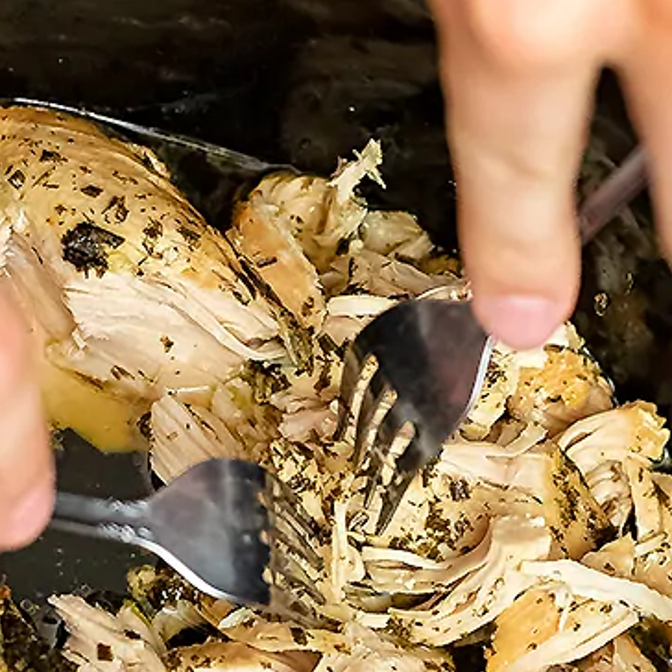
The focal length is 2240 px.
Determine the physical width of the fork @ (432, 366). Reply in plain English.
Answer: My estimate is 24 mm.
What is the distance between the camera and the fork @ (432, 366)? Reply in plain English.
Answer: Depth: 409 mm.
